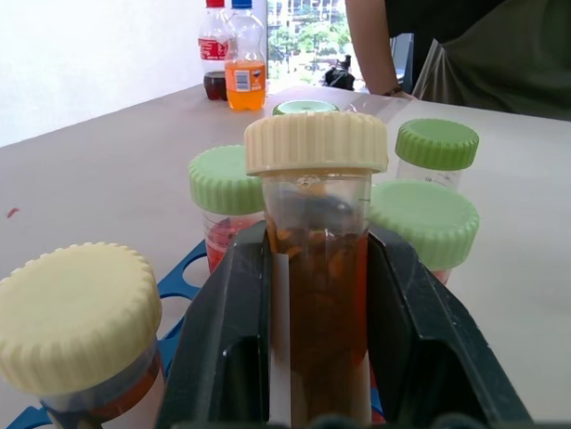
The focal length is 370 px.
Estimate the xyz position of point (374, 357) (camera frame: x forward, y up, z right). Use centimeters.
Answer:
(7.9, -3.1, 1.9)

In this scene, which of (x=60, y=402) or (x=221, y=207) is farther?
(x=221, y=207)

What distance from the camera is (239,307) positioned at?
63 millimetres

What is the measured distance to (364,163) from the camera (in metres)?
0.075

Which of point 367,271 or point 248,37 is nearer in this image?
point 367,271

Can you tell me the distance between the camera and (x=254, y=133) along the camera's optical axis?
79 millimetres

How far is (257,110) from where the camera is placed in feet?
2.024

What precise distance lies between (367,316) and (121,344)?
0.058 metres

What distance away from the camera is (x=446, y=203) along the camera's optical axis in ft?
0.442

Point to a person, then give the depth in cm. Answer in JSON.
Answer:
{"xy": [448, 46], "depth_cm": 79.0}

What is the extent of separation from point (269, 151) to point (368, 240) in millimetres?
30

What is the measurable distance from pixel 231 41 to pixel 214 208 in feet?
1.640

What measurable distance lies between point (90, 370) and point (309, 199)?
2.48 inches

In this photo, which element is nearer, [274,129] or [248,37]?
[274,129]

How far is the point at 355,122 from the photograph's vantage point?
0.240ft

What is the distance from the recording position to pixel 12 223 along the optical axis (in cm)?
32.0

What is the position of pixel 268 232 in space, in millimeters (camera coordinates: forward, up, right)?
(84, -4, -4)

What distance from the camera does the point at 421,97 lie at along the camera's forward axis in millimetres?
867

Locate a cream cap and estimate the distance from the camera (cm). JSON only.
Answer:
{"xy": [71, 318], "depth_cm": 8.5}
